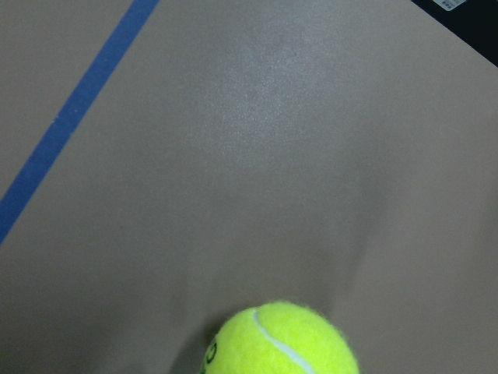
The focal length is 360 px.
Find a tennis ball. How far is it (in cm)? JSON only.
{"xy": [275, 338], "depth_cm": 13.3}
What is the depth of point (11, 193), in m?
0.162
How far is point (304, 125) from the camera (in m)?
0.200
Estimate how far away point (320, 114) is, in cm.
20.3
